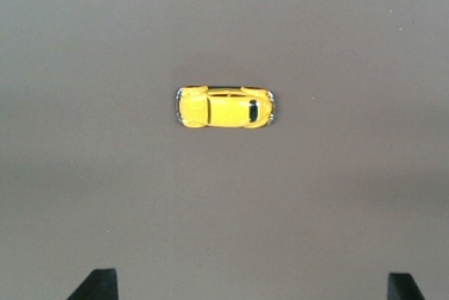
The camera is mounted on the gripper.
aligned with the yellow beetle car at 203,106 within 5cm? No.
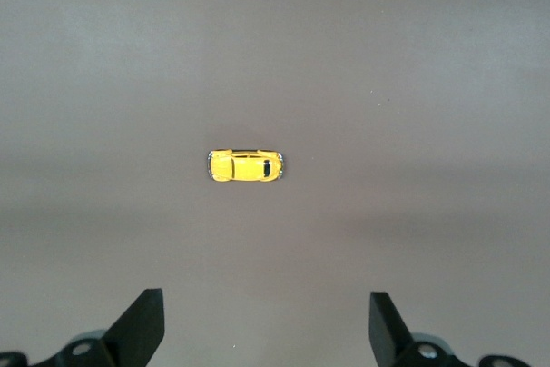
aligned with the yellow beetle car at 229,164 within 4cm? No.
